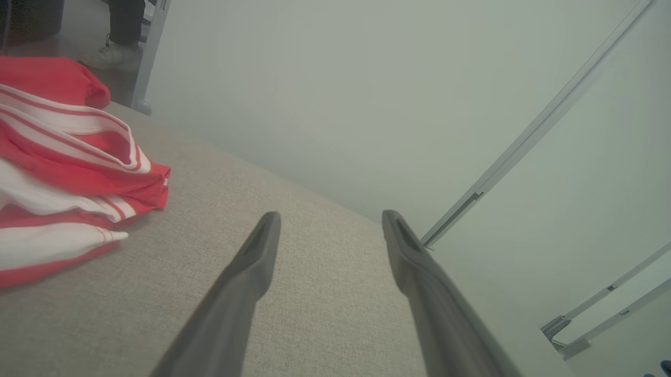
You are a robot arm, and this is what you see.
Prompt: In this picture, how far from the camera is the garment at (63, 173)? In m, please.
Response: 0.171 m or so.

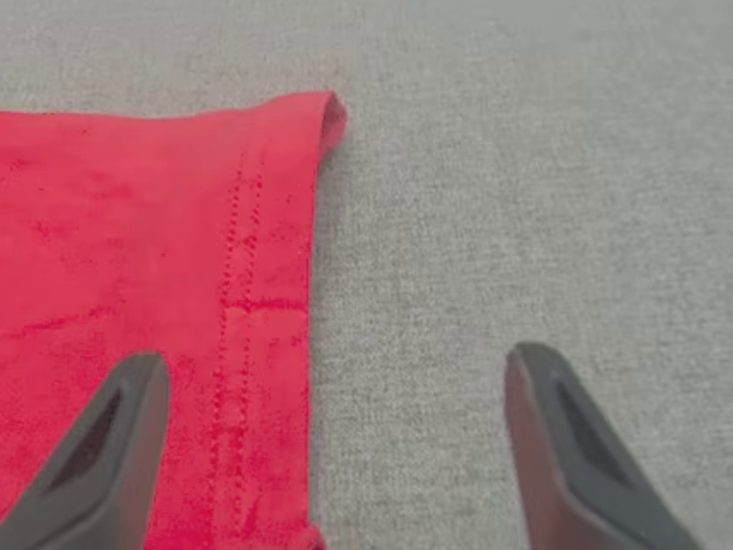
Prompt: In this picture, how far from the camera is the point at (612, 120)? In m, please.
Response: 0.227 m or so.

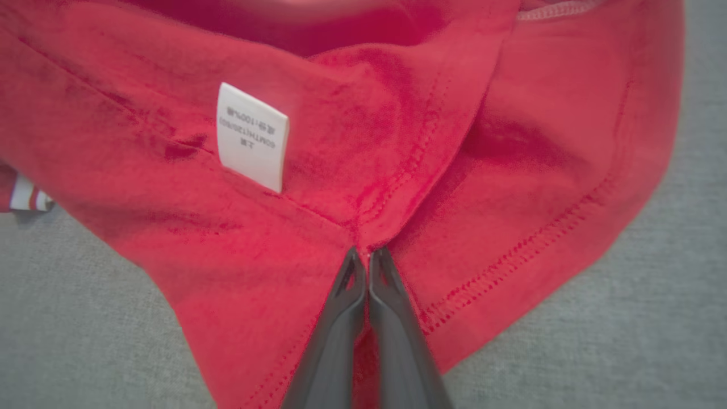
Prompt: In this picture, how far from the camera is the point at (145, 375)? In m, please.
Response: 0.094 m or so.

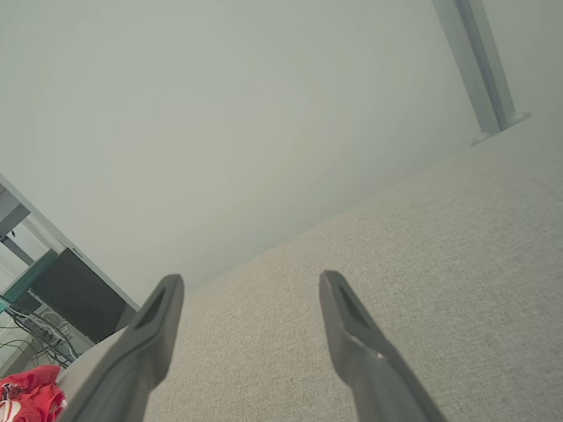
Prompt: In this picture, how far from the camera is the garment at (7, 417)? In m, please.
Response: 0.375 m or so.

